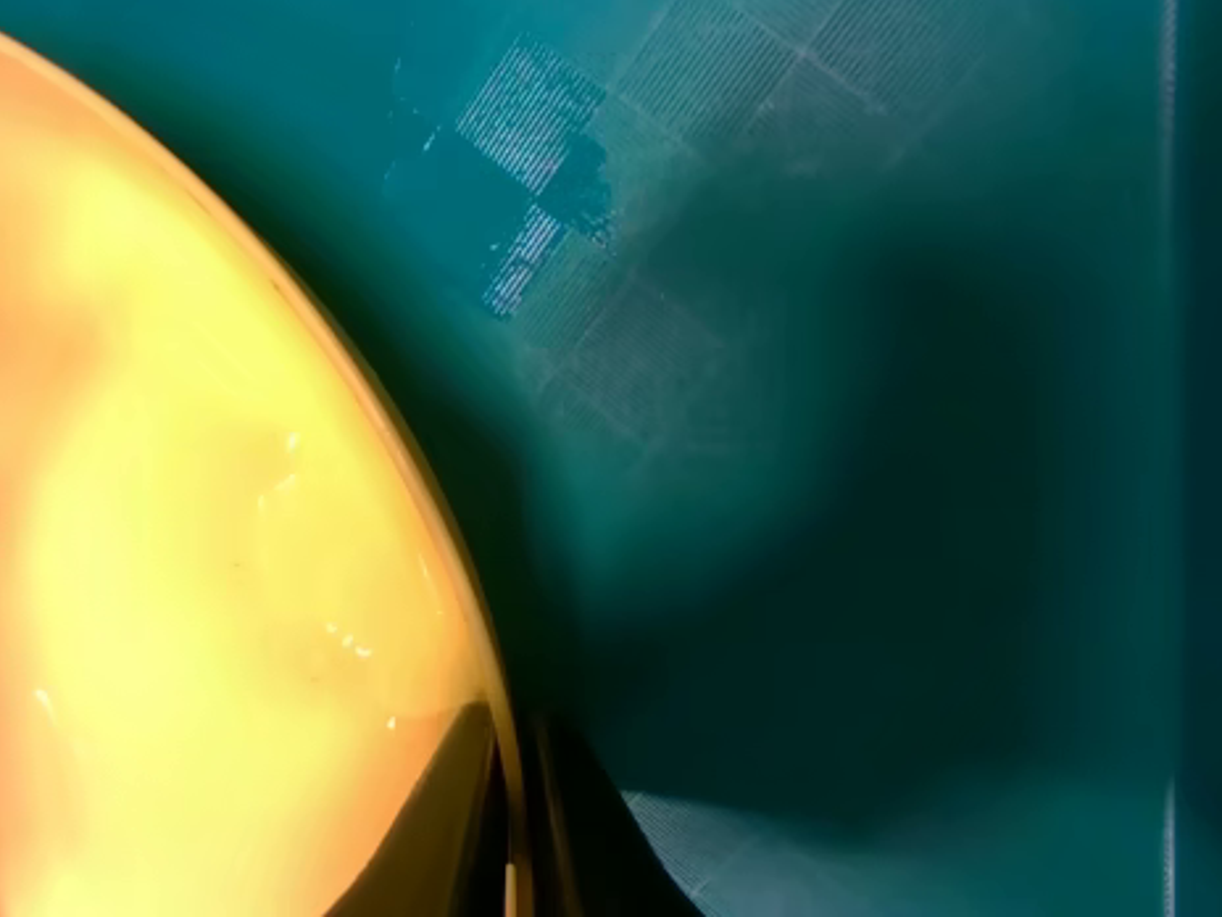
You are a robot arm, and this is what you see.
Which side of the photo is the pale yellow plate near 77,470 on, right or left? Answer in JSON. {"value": "left"}
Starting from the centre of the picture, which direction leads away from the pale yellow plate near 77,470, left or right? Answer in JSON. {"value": "right"}
